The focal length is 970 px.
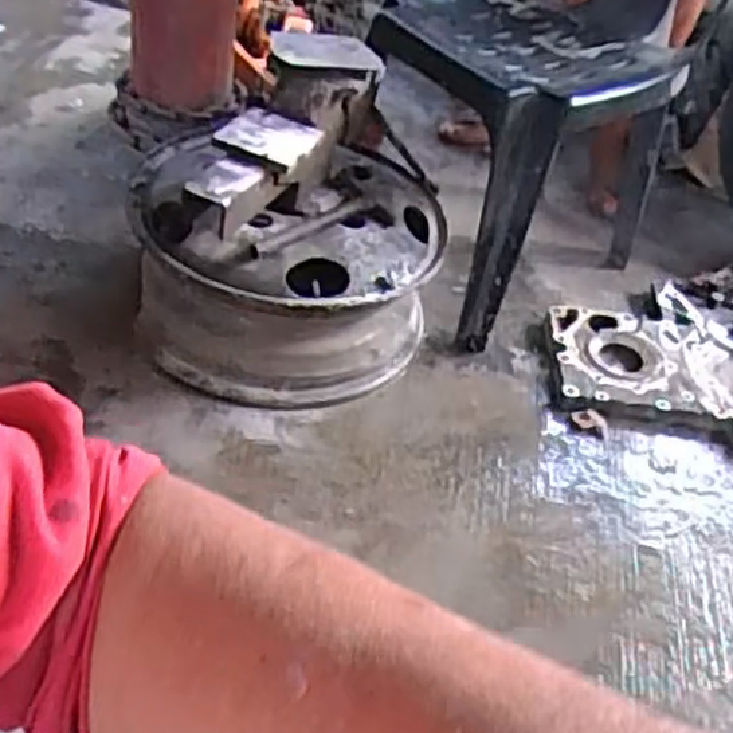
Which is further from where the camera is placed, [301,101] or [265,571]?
[301,101]

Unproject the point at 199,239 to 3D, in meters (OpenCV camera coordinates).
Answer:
(-0.212, -0.160, 1.198)

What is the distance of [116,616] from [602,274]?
149.0 centimetres

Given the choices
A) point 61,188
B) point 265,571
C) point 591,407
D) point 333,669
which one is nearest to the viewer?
point 333,669

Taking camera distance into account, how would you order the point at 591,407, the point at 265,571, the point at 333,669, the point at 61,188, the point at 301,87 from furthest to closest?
1. the point at 61,188
2. the point at 591,407
3. the point at 301,87
4. the point at 265,571
5. the point at 333,669

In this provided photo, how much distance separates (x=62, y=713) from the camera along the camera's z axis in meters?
0.298

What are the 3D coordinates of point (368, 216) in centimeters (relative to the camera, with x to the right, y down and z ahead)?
(0.0, -19.6, 126.2)

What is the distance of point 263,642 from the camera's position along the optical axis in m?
0.249

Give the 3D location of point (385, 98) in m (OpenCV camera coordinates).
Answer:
(0.037, -0.566, 2.041)

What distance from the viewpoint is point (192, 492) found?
0.987 feet

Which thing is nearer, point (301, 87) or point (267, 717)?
point (267, 717)

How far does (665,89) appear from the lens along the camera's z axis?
1.322m

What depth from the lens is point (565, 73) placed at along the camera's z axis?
1.363m

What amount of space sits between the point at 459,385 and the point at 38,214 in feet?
2.436

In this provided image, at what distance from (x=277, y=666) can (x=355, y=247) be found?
39.74 inches

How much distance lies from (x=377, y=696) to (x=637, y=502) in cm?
109.9

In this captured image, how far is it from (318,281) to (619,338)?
524mm

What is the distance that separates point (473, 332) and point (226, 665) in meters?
1.199

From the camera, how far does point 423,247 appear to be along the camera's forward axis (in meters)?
1.305

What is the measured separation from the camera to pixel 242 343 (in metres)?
1.233

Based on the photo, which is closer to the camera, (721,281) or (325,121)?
(325,121)

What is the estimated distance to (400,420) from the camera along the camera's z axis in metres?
1.311

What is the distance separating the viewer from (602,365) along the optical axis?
1446 millimetres
